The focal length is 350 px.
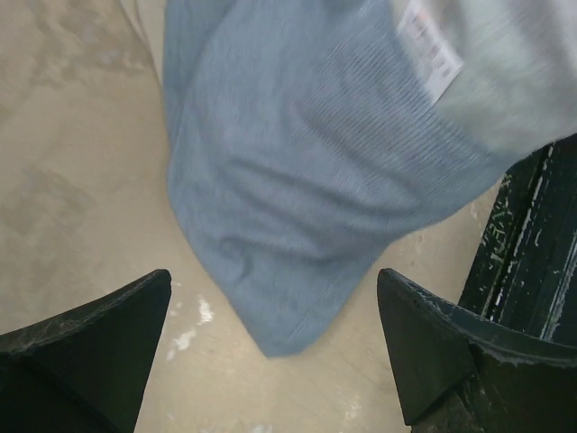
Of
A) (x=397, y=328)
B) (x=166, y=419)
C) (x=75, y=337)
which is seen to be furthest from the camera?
(x=166, y=419)

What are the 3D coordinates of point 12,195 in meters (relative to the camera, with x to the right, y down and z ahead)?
(-0.295, -0.025, 0.363)

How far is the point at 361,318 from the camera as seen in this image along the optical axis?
0.376 meters

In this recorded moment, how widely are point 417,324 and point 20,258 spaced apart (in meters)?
0.408

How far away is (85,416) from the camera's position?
0.086 metres

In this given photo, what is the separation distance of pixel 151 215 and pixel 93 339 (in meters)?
0.300

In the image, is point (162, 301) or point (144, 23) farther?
point (144, 23)

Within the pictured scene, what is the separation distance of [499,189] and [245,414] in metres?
0.376

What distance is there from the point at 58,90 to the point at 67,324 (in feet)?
1.272

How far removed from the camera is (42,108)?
0.373m

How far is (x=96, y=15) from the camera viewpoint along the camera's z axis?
386 mm

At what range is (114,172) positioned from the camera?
1.220ft

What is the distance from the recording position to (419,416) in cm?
10.1

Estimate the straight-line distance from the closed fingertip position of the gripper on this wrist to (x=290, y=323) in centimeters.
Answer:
20.2

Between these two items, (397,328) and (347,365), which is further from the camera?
(347,365)

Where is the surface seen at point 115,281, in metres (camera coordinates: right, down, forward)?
(-0.184, 0.065, 0.362)

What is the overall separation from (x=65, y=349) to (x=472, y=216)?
1.336 feet

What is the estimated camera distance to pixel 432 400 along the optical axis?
3.63 inches

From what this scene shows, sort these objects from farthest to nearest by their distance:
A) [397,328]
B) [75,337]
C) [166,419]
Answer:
[166,419] → [397,328] → [75,337]

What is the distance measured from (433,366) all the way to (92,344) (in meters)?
0.089

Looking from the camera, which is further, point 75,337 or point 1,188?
point 1,188

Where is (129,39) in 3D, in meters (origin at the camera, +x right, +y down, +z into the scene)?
(-0.182, -0.201, 0.386)

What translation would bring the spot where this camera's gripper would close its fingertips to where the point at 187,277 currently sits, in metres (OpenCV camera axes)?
(-0.102, 0.036, 0.218)

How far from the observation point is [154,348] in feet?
0.419

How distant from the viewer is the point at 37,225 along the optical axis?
0.362 meters

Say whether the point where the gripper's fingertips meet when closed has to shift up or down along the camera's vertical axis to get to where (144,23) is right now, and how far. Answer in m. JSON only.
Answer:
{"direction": "up", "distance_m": 0.245}

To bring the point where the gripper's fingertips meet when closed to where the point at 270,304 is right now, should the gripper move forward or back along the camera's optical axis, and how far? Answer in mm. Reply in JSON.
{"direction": "forward", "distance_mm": 185}
